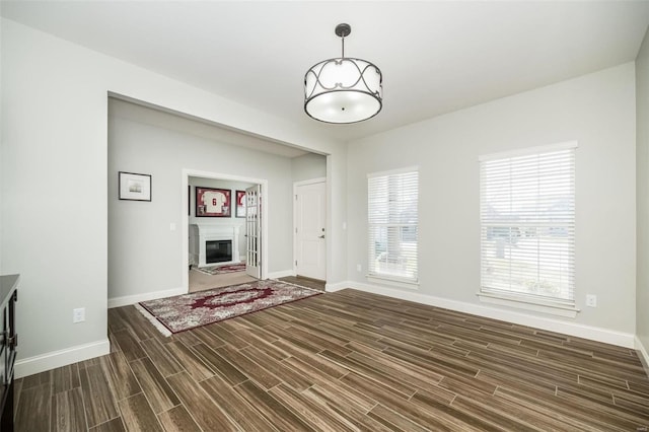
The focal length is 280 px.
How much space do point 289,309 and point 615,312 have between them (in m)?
3.56

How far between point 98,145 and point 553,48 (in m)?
4.18

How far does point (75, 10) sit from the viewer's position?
82.4 inches

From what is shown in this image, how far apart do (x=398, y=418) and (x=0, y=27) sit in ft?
13.2

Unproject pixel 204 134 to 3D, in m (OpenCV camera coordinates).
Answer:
(-2.08, -1.41, 4.84)

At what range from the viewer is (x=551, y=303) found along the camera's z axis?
3.09 m

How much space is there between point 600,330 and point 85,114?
17.6 ft

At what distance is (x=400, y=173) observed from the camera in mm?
4473

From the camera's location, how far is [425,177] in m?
4.15

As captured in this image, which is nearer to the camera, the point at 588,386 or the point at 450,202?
the point at 588,386

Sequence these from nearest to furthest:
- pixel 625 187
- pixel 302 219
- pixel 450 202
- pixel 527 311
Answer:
1. pixel 625 187
2. pixel 527 311
3. pixel 450 202
4. pixel 302 219

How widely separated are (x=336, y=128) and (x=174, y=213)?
3.02 metres

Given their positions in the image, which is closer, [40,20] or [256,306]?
[40,20]

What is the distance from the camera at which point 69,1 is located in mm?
2012

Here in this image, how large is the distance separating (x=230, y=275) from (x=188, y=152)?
2.89 metres

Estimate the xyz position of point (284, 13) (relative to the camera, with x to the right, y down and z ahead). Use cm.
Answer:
(-30, -152, 210)

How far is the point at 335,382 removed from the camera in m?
2.12

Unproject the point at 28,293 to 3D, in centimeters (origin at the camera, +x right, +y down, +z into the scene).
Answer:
(-236, 62, 223)

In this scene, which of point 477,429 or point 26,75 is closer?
point 477,429

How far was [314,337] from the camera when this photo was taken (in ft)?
9.72

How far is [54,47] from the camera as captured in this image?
238cm

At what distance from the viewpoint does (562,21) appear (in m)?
2.18

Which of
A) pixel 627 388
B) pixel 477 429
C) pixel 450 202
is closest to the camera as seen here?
pixel 477 429
